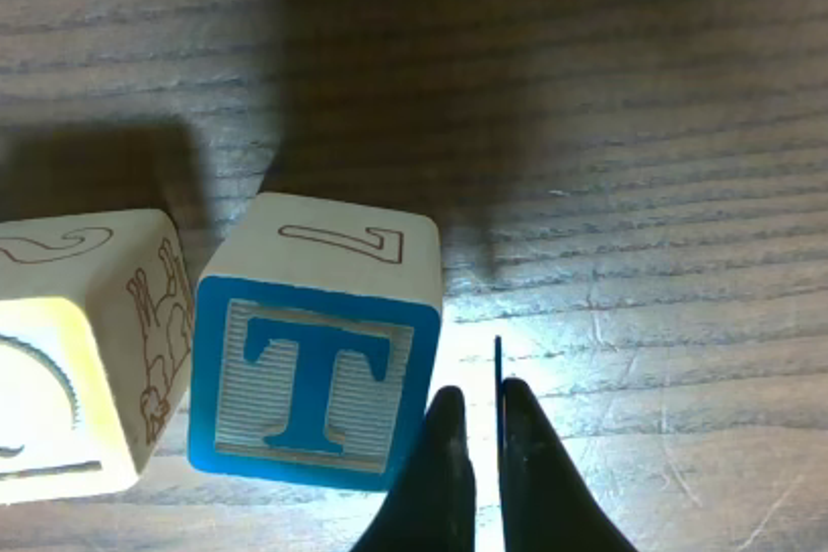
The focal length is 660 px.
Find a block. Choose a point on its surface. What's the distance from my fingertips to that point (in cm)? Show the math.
Where the fingertips would meet: pixel (467, 444), depth ≈ 9.5 cm
Block: pixel (319, 297), depth ≈ 8.2 cm
Ahead = object depth - fingertip depth = 8.2 - 9.5 = -1.3 cm
Right of the fingertips ≈ -1.8 cm
Down from the fingertips ≈ -2.3 cm
Total distance = sqrt(ahead^2 + right^2 + down^2) = sqrt((-1.3)^2 + (-1.8)^2 + (-2.3)^2) = 3.2 cm
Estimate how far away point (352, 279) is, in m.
0.085
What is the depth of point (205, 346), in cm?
8.3
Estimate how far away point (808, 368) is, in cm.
12.4
